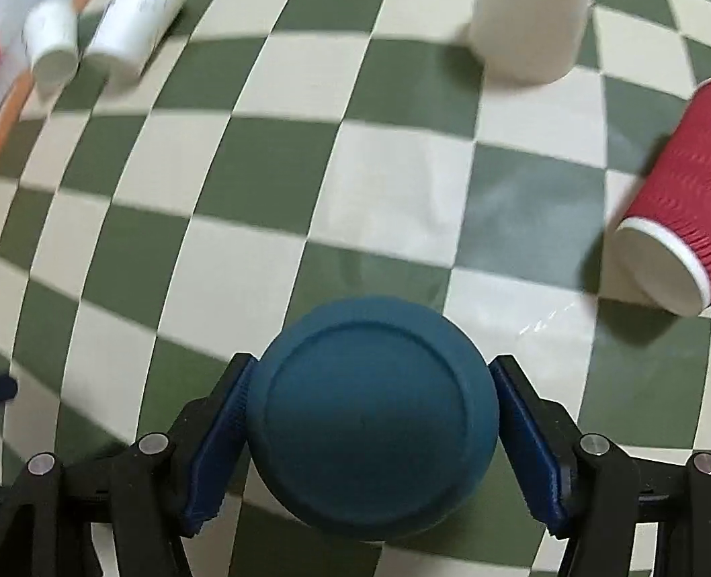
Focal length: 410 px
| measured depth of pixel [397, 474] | 8.3 centimeters. |
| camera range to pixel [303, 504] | 8.5 centimeters. |
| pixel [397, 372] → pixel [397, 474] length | 2.3 centimeters. |
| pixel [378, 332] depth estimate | 9.1 centimeters. |
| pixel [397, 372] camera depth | 8.8 centimeters. |
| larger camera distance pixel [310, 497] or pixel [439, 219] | Pixel [439, 219]. |
